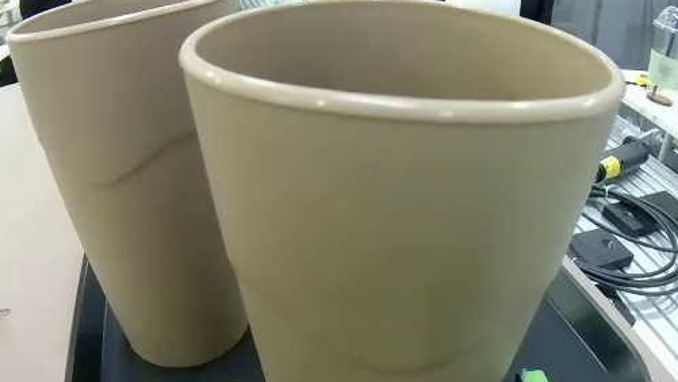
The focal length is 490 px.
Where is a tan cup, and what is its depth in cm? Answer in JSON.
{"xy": [403, 149], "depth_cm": 6.2}
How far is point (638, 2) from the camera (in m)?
2.64
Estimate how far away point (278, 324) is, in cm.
9.6
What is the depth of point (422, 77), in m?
0.13
